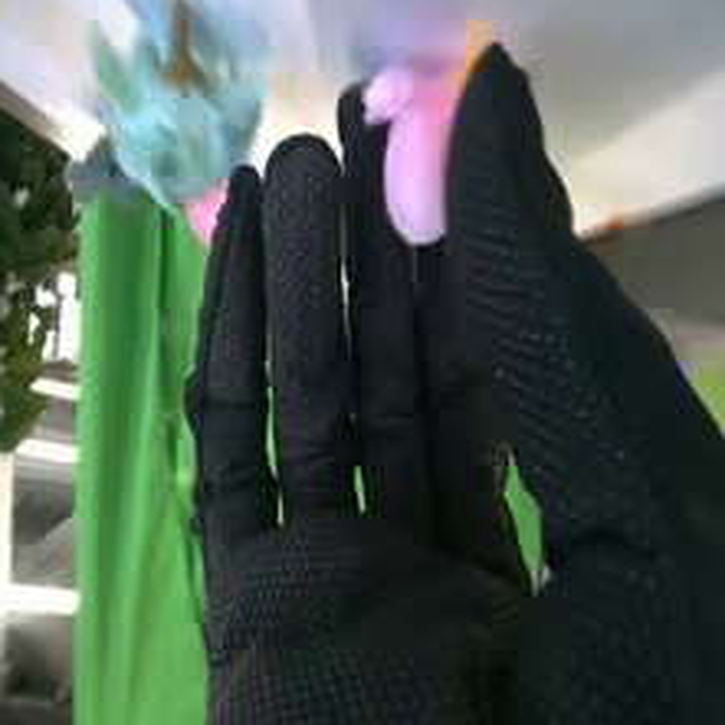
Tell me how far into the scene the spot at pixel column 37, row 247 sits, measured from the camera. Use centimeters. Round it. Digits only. 207
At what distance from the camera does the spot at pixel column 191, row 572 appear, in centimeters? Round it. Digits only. 126
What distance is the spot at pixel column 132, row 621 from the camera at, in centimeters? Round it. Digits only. 122
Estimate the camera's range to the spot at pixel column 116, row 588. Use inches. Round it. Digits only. 48
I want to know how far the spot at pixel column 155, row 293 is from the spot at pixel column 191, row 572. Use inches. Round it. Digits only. 21
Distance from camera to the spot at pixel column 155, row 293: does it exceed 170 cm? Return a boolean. False
